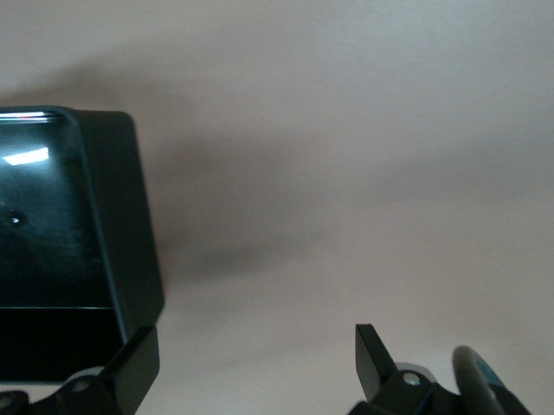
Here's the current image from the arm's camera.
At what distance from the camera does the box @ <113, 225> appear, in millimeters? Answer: 265
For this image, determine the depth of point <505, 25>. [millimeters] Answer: 274
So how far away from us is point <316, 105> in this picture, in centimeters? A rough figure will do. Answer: 30
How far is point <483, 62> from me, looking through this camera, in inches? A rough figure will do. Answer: 11
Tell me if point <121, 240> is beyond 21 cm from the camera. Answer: yes
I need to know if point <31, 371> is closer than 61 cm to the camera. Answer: yes
